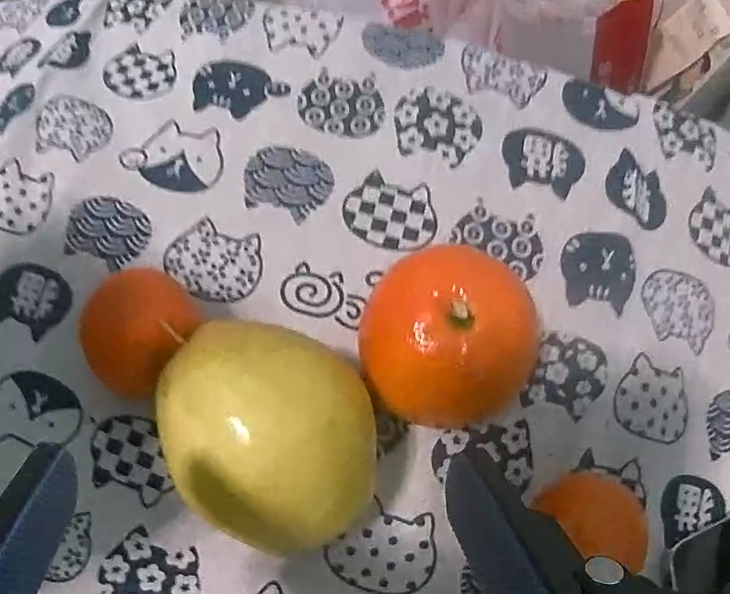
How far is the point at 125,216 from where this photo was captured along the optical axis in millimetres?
234

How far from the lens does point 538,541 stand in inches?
3.34

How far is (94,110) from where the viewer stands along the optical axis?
0.248 metres

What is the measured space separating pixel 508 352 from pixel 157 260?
0.493 ft

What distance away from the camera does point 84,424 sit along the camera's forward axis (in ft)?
0.661

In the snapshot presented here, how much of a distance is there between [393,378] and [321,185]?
10.5cm

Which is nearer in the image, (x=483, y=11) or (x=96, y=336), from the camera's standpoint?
(x=96, y=336)

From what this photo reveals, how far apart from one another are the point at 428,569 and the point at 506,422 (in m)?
0.065

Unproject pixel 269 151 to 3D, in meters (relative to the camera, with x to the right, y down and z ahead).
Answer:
(-0.043, -0.067, 0.249)

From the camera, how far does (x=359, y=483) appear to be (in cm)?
16.4

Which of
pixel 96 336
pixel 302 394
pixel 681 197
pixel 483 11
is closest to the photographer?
pixel 302 394

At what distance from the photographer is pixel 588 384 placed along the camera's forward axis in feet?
0.721

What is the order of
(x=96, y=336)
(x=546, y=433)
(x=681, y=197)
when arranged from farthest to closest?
(x=681, y=197), (x=546, y=433), (x=96, y=336)

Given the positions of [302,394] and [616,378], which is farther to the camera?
[616,378]

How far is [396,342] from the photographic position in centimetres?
17.8

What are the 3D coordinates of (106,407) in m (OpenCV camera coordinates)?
(-0.103, 0.045, 0.205)

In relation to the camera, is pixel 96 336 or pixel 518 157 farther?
pixel 518 157

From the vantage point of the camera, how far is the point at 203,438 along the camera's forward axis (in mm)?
152

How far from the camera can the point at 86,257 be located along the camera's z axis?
224 millimetres

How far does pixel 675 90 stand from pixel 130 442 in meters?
0.722

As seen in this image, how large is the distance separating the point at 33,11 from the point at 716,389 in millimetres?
442

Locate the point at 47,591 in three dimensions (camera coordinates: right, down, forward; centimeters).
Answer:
(-12.1, 11.8, 17.2)

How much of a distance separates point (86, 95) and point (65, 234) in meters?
0.082
